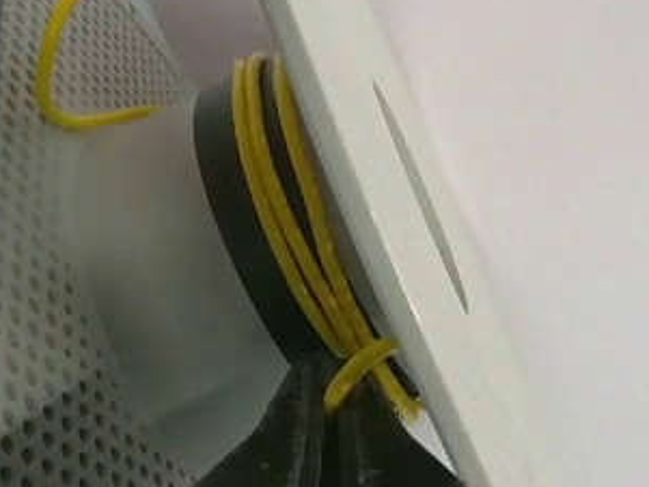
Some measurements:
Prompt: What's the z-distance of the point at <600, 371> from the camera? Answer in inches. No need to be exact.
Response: It's 11 in away.

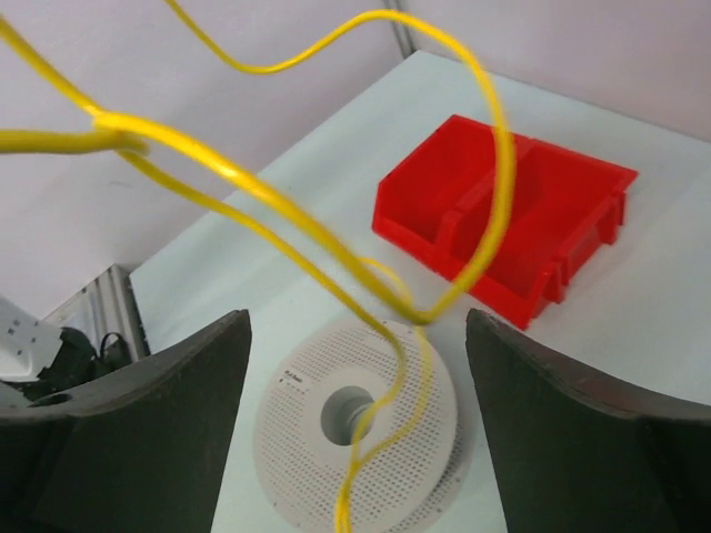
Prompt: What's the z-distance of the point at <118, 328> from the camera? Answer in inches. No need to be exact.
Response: It's 28 in away.

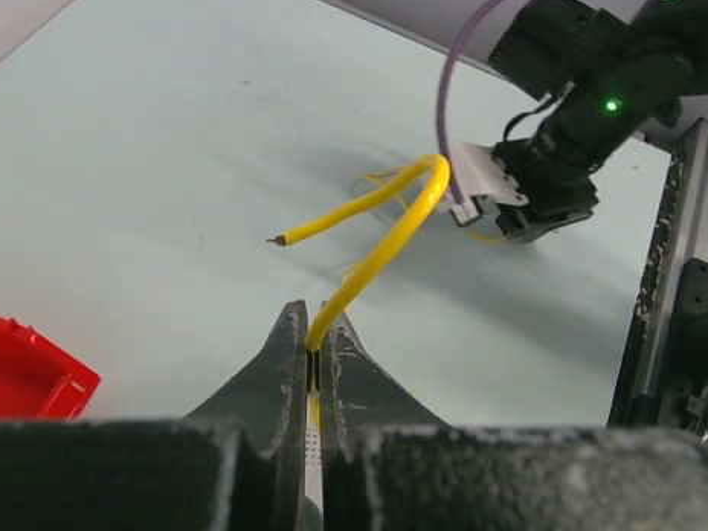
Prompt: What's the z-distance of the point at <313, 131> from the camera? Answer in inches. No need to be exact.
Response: It's 25 in away.

